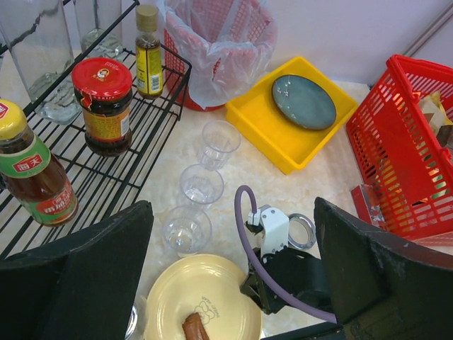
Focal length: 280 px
(1) Estimate where the red lid is relative to the camera in 3D, returning x, y, z in cm with axes x right, y down, z forward.
Solution: (-15.2, -10.7, 32.0)
